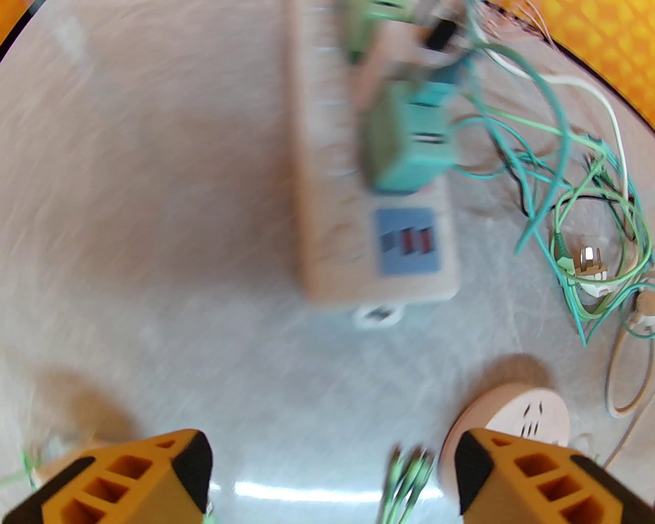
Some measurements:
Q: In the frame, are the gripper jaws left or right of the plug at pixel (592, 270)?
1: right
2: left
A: 2
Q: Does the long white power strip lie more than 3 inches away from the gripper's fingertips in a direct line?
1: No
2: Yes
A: 2
